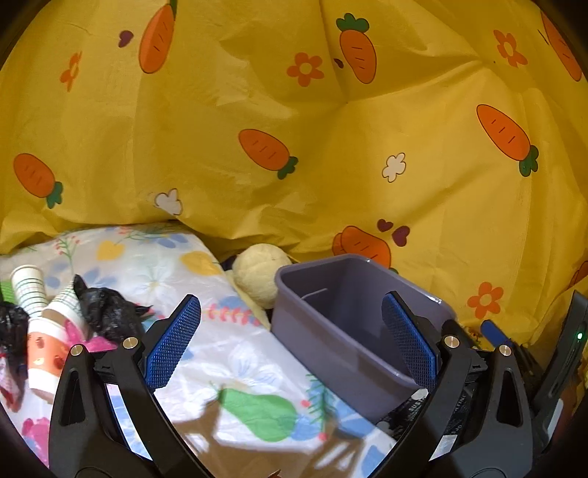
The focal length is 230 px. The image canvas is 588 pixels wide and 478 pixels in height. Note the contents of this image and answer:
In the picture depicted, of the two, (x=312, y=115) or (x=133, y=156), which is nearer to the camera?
(x=133, y=156)

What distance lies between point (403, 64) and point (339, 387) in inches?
21.96

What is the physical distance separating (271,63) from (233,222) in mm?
383

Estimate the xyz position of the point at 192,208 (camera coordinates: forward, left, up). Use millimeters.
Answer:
(421, 199, 53)

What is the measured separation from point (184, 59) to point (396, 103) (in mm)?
455

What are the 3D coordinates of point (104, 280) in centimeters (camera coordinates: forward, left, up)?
(26.0, 29.7, -7.4)

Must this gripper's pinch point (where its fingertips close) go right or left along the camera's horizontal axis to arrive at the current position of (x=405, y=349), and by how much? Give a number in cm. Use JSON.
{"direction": "right", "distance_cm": 5.1}

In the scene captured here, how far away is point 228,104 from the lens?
1.343ft

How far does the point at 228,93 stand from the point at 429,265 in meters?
0.570

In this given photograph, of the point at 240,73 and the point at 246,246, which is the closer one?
the point at 240,73

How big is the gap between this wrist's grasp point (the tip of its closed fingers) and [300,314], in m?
0.119

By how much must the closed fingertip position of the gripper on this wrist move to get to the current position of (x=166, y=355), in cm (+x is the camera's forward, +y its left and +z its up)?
(-6.1, 5.0, -1.3)

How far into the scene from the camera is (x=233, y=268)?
47.1 centimetres

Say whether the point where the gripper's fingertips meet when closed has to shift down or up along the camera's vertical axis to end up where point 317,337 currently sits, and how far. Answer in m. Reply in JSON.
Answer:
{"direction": "down", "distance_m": 0.075}

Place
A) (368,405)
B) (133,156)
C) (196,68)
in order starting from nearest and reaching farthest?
1. (368,405)
2. (133,156)
3. (196,68)

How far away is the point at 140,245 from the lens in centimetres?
34.6

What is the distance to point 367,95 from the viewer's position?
446mm

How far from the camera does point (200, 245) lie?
41.9 centimetres

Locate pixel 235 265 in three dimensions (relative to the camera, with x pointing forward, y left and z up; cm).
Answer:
(46.5, 11.9, -6.6)

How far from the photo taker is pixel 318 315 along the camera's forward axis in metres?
0.213

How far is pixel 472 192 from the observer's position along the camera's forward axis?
32.2cm

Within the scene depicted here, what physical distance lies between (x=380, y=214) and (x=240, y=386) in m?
0.414

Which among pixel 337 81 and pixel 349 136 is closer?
pixel 337 81

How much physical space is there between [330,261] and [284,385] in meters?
0.210

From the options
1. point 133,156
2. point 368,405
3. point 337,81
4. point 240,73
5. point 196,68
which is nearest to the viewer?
point 368,405

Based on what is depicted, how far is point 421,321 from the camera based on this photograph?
7.8 cm

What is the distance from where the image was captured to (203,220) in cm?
45.5
